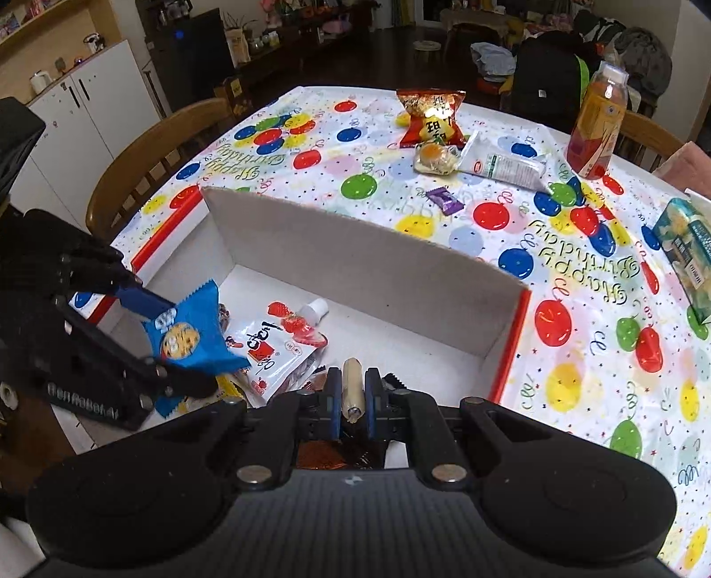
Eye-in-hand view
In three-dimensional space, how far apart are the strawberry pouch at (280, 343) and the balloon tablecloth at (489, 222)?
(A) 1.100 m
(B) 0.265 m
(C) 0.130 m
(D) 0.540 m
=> (B) 0.265 m
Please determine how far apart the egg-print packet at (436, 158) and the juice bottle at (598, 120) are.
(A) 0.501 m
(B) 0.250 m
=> (B) 0.250 m
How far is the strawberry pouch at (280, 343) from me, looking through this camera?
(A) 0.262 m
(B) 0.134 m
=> (A) 0.262 m
